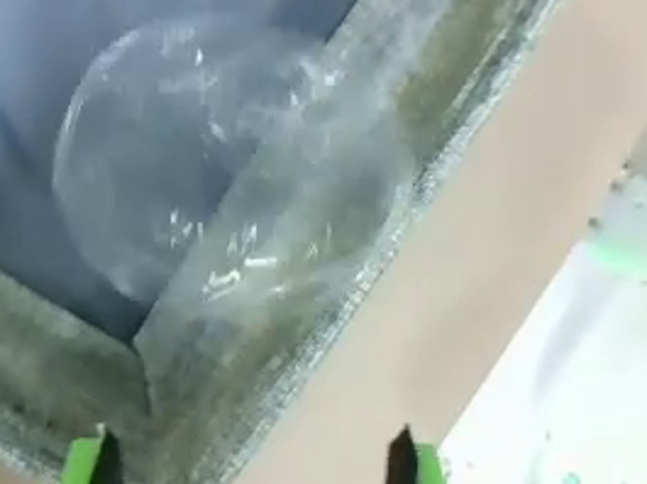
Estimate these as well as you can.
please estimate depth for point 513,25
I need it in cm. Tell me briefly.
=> Point 513,25 lies at roughly 30.2 centimetres from the camera.
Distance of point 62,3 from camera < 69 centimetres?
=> yes
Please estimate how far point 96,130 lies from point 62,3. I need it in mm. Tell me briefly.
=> As the crow flies, point 96,130 to point 62,3 is 50 millimetres.
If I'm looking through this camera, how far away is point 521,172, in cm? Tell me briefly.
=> From the lens, point 521,172 is about 40.4 centimetres away.
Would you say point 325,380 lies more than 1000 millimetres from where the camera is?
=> no
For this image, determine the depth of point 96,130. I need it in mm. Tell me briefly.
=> The estimated depth of point 96,130 from the camera is 320 millimetres.
